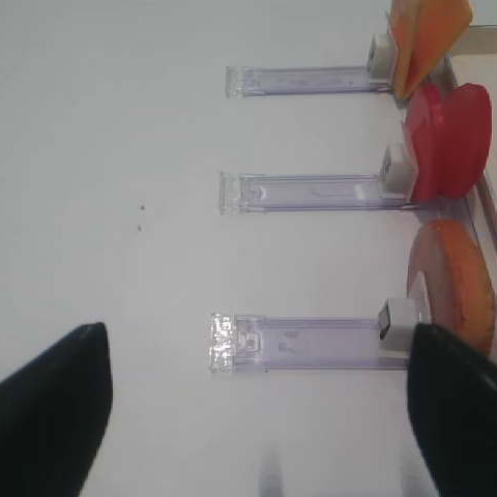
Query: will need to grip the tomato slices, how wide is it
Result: 0.058 meters
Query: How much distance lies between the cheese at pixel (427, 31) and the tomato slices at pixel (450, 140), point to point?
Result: 0.129 meters
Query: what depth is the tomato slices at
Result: 0.340 meters
